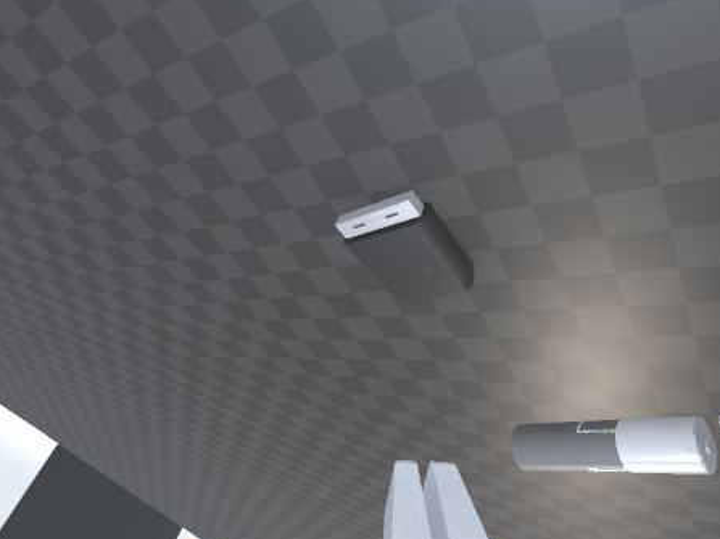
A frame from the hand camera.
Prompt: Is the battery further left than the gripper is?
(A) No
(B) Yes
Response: (A) No

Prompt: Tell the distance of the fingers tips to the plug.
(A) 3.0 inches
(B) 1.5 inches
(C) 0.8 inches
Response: (A) 3.0 inches

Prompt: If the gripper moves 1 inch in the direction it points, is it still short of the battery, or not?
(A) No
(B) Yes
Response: (B) Yes

